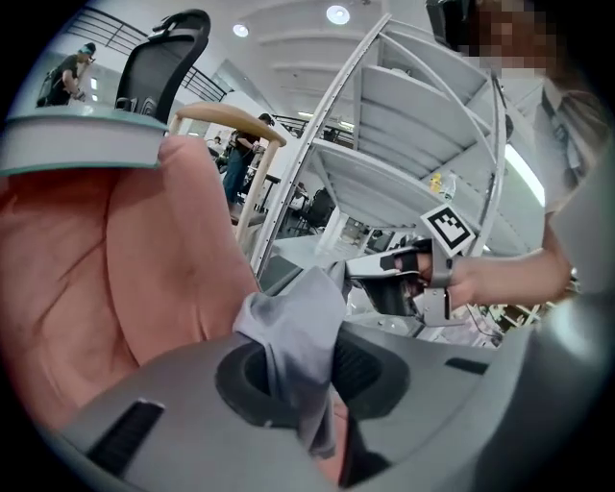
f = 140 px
By what amount is pixel [303, 128] deeper than pixel [306, 134]?
Around 406.6 cm
By what amount is pixel [405, 135] deeper than pixel [440, 262]?
Around 42.7 cm
By what amount is pixel [418, 187] deeper than pixel [424, 293]?
Around 15.2 cm
What's the z-distance of pixel [376, 166] from the camera?
Around 32.9 cm
Can you estimate how far pixel [418, 187] is from pixel [405, 135]?
Around 56.2 cm
Based on this photo, what's the distance between pixel [376, 166] and pixel [440, 262]?
Around 29.6 cm
